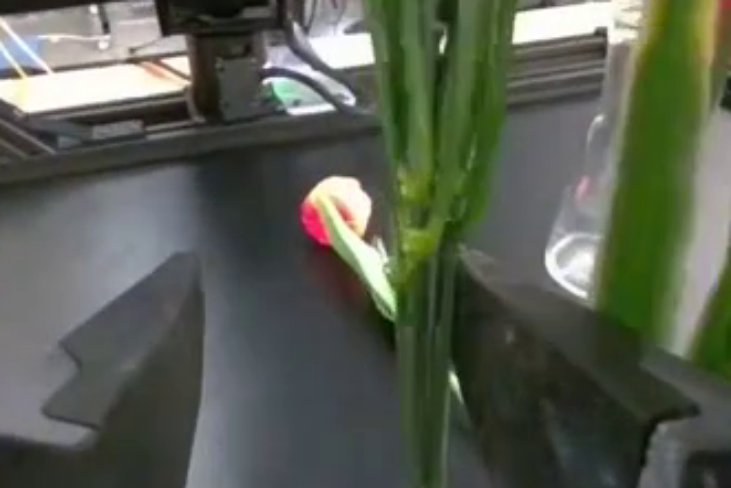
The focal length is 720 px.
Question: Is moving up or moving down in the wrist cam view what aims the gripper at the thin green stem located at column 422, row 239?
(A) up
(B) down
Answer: A

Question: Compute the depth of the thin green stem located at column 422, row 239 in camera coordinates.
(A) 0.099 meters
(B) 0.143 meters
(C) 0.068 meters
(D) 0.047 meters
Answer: A

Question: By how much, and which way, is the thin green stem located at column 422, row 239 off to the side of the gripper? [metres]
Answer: Right by 0.010 meters

